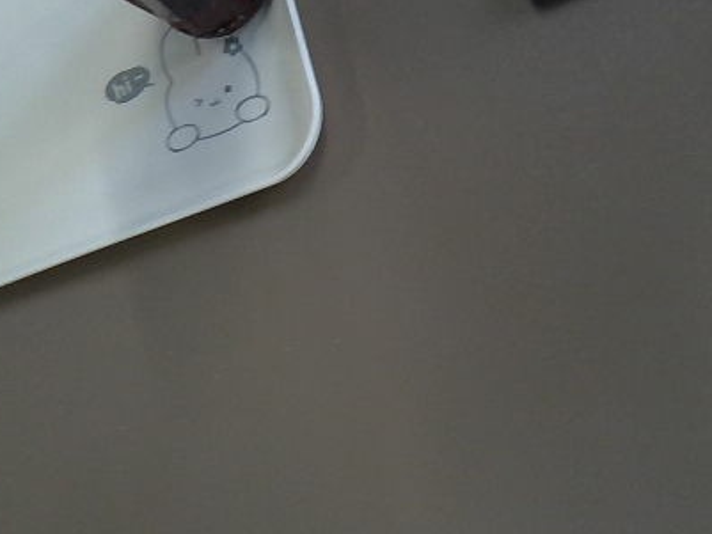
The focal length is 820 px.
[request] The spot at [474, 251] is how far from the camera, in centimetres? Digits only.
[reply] 37.3
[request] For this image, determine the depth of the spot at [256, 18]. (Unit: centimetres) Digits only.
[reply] 40.6
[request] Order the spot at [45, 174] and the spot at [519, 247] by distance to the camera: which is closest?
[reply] spot at [519, 247]
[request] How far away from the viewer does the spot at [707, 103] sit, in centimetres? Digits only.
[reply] 33.5
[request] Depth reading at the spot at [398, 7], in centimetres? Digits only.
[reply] 38.5
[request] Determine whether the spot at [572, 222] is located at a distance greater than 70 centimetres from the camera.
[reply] no
